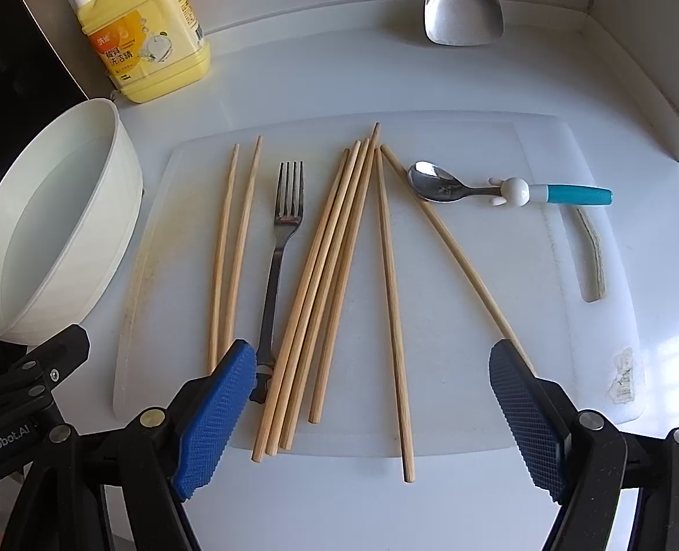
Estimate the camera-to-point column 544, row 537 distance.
14.9 centimetres.
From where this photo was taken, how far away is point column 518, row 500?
16.4 centimetres.
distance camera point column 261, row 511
18.9 centimetres.
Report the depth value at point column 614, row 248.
21.4 centimetres.
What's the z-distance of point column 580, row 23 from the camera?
33.1 centimetres.
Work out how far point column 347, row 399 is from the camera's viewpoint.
20.6 centimetres.
